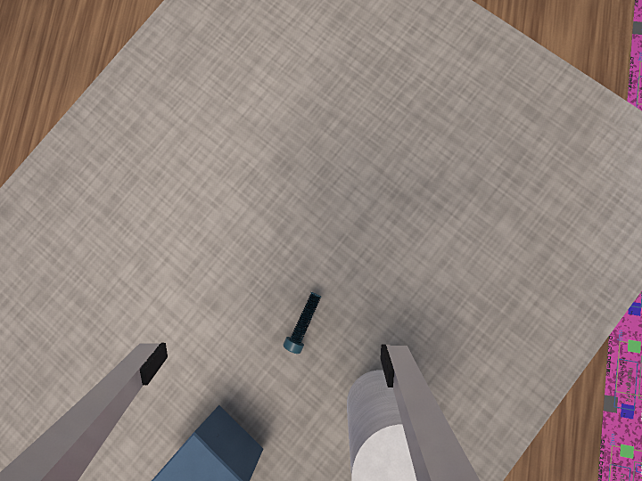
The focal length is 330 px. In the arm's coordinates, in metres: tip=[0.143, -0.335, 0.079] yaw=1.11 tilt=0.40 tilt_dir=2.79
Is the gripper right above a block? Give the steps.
Block: pixel (214, 452)
Where the gripper would land: (301, 317)
Offset right in the picture ~ -0.042 m
Offset up in the picture ~ -0.067 m
Picture right, in the arm's axes = (cos(yaw), sin(yaw)) = (cos(1.11), sin(1.11)) = (0.445, 0.896)
Picture up, in the arm's axes = (-sin(yaw), cos(yaw)) = (-0.896, 0.445)
Move = offset right * picture right + offset up * picture up = -0.042 * (0.445, 0.896) + (-0.067) * (-0.896, 0.445) = (0.041, -0.067) m
Goal = tip + move = (0.143, -0.335) + (0.041, -0.067) = (0.184, -0.402) m
Length of the move = sqrt(0.041**2 + (-0.067)**2) = 0.079 m
Lined up (within 0.02 m)? 0.079 >= 0.02, so no
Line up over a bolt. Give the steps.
Bolt: pixel (302, 325)
Where the gripper would land: (301, 317)
Offset right in the picture ~ 0.000 m
Offset up in the picture ~ -0.005 m
Picture right, in the arm's axes = (cos(yaw), sin(yaw)) = (cos(1.11), sin(1.11)) = (0.445, 0.896)
Picture up, in the arm's axes = (-sin(yaw), cos(yaw)) = (-0.896, 0.445)
Move = offset right * picture right + offset up * picture up = 0.000 * (0.445, 0.896) + (-0.005) * (-0.896, 0.445) = (0.004, -0.002) m
Goal = tip + move = (0.143, -0.335) + (0.004, -0.002) = (0.147, -0.337) m
Length of the move = sqrt(0.004**2 + (-0.002)**2) = 0.004 m
Lined up before moving (within 0.02 m)? 0.004 < 0.02, so yes
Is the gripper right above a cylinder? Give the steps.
Cylinder: pixel (376, 432)
Where the gripper would land: (301, 317)
Offset right in the picture ~ 0.037 m
Offset up in the picture ~ -0.036 m
Picture right, in the arm's axes = (cos(yaw), sin(yaw)) = (cos(1.11), sin(1.11)) = (0.445, 0.896)
Picture up, in the arm's axes = (-sin(yaw), cos(yaw)) = (-0.896, 0.445)
Move = offset right * picture right + offset up * picture up = 0.037 * (0.445, 0.896) + (-0.036) * (-0.896, 0.445) = (0.049, 0.017) m
Goal = tip + move = (0.143, -0.335) + (0.049, 0.017) = (0.192, -0.318) m
Length of the move = sqrt(0.049**2 + 0.017**2) = 0.052 m
Lined up (within 0.02 m)? 0.052 >= 0.02, so no
